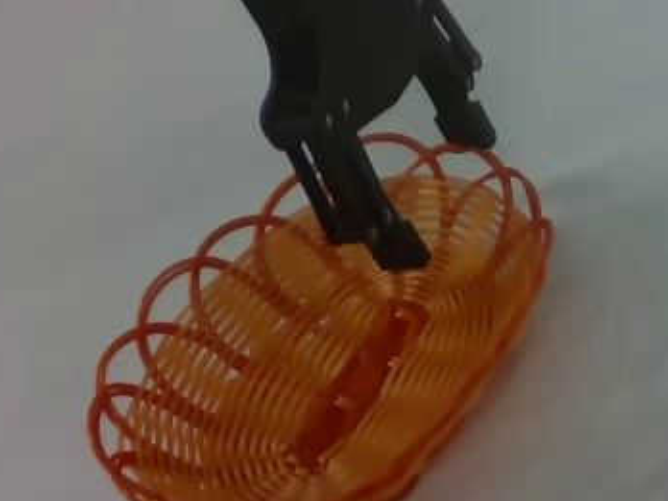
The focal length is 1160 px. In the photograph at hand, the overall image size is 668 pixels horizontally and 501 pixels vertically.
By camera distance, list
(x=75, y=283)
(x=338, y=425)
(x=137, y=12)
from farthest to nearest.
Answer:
(x=137, y=12) → (x=75, y=283) → (x=338, y=425)

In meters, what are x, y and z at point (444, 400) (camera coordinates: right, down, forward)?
(0.034, 0.047, 0.358)

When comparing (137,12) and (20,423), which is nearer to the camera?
(20,423)

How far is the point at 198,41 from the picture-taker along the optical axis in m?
0.597

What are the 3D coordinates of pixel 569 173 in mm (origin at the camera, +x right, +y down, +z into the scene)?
(90, -30, 439)

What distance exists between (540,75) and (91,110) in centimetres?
21.8

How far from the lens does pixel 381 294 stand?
15.54 inches

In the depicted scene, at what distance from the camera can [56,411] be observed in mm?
419

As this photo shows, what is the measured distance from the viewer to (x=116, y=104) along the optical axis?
0.570 meters

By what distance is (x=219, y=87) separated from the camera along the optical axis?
55.7 centimetres

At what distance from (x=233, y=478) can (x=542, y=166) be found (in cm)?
17.6

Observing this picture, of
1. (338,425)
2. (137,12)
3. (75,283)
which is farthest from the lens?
(137,12)

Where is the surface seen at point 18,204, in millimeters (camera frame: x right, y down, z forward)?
(-137, -20, 527)

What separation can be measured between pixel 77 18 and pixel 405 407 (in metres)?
0.376

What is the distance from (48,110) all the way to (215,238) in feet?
0.576

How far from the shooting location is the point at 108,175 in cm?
52.5

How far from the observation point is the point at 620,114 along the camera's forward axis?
18.04 inches

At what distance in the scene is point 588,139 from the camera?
452mm

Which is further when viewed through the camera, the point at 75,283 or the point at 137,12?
the point at 137,12

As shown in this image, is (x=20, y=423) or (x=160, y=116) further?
(x=160, y=116)

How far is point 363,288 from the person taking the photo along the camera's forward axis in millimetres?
397

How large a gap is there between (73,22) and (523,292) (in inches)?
14.34

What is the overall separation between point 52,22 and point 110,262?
230 mm
